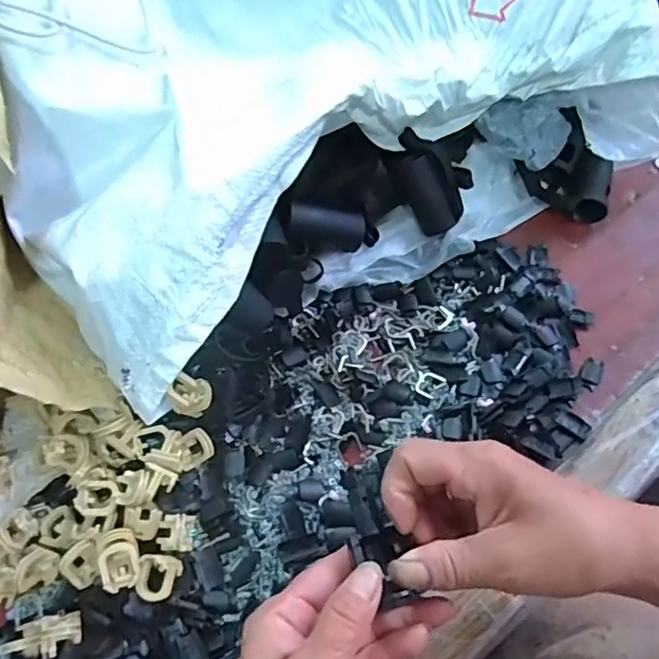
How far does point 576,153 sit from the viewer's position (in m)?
0.462

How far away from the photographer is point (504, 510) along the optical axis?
248 mm

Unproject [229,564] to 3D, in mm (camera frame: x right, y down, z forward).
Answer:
(-61, 144, 353)

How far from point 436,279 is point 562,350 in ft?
0.347

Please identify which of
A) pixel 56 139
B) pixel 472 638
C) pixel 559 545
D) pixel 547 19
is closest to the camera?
pixel 559 545

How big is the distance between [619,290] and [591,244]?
4.5cm

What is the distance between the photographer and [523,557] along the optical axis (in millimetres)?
235

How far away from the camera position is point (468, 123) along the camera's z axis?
1.497ft

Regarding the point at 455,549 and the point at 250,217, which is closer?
the point at 455,549

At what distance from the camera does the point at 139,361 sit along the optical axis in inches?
13.73

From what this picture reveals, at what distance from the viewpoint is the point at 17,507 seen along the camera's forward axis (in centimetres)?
37.8

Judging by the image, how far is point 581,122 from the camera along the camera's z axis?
1.446ft

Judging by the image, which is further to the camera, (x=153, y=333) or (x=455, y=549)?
(x=153, y=333)

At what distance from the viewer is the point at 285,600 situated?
0.252 metres

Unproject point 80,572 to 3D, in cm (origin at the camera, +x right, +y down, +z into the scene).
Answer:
(-14.9, 14.5, 34.5)

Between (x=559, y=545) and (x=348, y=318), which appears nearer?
(x=559, y=545)

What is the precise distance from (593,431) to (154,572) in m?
0.294

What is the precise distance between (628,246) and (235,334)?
32.3 cm

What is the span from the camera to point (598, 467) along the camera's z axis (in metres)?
0.370

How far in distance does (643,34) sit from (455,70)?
13.9 cm

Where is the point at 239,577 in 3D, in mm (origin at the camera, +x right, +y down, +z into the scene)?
(-55, 151, 351)

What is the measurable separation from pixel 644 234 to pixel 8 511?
517 mm

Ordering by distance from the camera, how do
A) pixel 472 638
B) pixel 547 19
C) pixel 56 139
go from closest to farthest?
1. pixel 472 638
2. pixel 56 139
3. pixel 547 19
